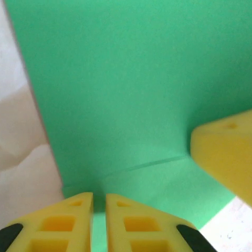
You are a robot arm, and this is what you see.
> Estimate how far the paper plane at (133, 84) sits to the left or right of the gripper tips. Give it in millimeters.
My estimate is 15 millimeters right.
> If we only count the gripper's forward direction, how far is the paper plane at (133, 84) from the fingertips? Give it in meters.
Looks like 0.022 meters.
